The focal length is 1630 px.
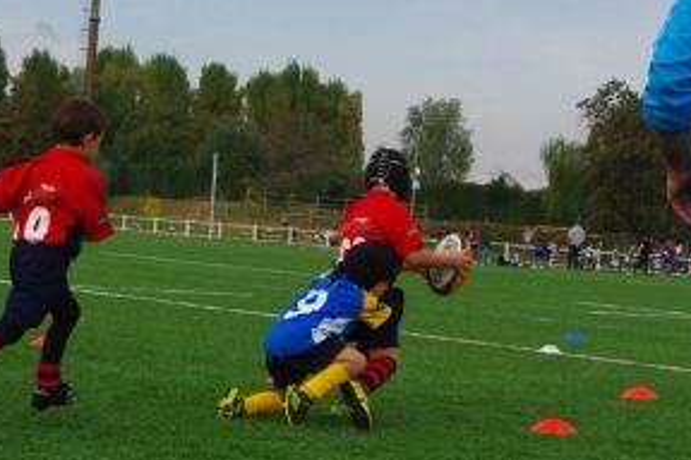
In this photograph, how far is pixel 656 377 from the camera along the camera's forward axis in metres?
12.1

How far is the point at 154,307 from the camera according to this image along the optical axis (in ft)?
54.3

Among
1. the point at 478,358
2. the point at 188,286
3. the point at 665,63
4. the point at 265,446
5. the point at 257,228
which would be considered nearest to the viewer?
the point at 665,63

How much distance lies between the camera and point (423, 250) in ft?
26.5

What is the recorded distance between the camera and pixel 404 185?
8.20m

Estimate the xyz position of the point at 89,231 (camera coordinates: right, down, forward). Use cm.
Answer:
(-126, 1, 799)

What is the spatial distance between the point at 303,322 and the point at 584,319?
1277 centimetres

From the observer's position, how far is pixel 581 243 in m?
64.8

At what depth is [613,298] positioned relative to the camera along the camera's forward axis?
94.1 feet

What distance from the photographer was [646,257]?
6107 centimetres

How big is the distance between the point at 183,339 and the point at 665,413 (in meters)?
4.51

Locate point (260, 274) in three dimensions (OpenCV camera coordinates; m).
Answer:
(-1.47, 0.77, 28.18)

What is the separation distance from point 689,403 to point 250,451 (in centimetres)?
422

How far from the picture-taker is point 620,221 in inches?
3138

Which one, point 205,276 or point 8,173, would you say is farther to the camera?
point 205,276

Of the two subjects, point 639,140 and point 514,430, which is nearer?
point 514,430

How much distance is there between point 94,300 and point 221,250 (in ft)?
85.3

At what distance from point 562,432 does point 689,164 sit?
3927mm

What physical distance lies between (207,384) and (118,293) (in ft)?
30.7

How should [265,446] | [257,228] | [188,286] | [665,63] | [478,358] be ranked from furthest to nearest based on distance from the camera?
[257,228]
[188,286]
[478,358]
[265,446]
[665,63]

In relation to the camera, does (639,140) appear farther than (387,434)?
Yes

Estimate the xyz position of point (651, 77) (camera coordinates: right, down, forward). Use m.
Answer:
(0.77, -0.38, 4.15)

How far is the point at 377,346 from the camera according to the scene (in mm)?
8440
